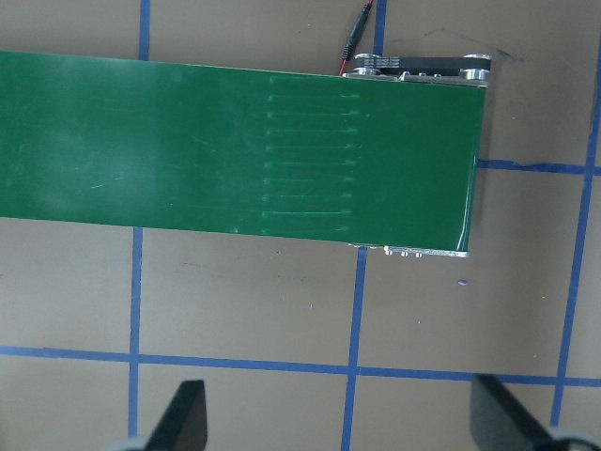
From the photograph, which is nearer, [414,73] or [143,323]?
[414,73]

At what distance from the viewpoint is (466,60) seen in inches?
15.18

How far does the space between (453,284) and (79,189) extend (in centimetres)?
39.2

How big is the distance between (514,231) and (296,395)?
0.30m

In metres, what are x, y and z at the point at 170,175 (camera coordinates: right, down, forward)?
(-0.121, -0.045, 0.394)

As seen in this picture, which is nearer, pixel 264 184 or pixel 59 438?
pixel 264 184

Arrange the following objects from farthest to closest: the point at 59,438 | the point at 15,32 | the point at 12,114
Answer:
the point at 59,438
the point at 15,32
the point at 12,114

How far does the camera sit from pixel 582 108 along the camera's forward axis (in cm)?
46.1

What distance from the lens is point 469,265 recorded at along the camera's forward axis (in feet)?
1.57

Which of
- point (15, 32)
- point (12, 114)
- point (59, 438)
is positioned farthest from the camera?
point (59, 438)

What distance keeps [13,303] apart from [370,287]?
395mm

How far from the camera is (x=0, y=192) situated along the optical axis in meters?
0.39

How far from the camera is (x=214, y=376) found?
1.608ft

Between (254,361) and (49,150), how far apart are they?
0.974 ft

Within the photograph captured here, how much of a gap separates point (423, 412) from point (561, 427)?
164mm

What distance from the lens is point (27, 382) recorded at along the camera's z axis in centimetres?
48.9

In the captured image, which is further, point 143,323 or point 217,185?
point 143,323

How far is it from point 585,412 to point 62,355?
602 mm

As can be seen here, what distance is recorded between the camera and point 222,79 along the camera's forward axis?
38.7 centimetres

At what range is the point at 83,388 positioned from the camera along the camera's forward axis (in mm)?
490

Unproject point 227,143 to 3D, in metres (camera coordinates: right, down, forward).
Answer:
(-0.069, -0.074, 0.393)

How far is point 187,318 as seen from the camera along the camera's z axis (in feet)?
1.58

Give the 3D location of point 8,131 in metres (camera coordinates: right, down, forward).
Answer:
(-0.265, -0.084, 0.388)
